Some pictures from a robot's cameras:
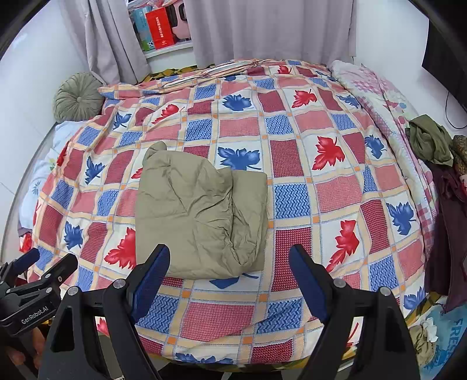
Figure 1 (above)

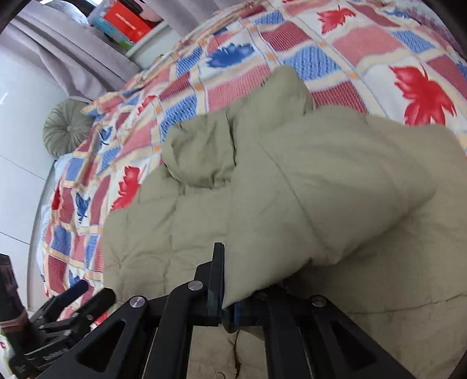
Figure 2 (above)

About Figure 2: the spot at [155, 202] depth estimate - 272 mm
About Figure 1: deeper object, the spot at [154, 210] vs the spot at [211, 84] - The spot at [211, 84]
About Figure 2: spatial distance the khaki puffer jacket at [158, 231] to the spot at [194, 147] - 126 mm
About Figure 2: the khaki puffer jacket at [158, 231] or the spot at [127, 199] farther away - The spot at [127, 199]
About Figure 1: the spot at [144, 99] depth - 727 mm
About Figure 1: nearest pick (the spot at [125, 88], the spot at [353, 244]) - The spot at [353, 244]
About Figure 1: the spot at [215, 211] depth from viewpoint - 368 mm
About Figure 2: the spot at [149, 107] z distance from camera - 436 mm
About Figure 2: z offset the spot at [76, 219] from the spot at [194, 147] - 264 mm
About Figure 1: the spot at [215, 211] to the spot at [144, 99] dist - 754 mm
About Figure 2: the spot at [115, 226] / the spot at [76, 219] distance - 418 mm
